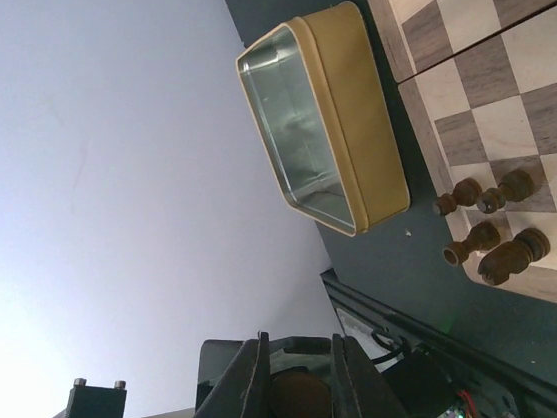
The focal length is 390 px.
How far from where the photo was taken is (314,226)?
2.252 feet

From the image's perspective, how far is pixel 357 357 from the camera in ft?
0.248

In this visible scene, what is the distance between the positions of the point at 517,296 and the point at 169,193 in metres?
0.499

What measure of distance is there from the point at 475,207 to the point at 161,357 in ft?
1.831

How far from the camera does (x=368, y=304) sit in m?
0.533

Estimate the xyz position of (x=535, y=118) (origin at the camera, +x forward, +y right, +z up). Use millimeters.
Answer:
(173, 116, 41)

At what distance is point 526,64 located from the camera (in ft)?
0.547

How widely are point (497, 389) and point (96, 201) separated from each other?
0.560 meters

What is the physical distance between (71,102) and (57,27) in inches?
4.18

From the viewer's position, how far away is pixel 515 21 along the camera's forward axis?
0.538ft

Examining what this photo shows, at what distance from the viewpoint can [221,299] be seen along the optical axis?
0.651m

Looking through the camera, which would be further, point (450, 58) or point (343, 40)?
point (343, 40)

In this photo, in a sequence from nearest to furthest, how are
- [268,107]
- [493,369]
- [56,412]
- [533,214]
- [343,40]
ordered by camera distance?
[533,214], [343,40], [493,369], [268,107], [56,412]

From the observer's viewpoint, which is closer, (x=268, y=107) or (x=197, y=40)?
(x=268, y=107)

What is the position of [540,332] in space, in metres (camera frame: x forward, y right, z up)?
(0.258, 0.179, -0.084)

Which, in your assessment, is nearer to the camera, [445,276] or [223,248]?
[445,276]

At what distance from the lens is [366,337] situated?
0.591 m

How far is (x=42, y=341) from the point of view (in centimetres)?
58.4

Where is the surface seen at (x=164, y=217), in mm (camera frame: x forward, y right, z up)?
(621, -179, -14)

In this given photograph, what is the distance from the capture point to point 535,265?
0.683 feet

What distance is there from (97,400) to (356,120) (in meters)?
0.247

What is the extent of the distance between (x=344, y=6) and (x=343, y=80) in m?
0.055

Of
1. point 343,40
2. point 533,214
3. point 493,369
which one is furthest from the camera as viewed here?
point 493,369
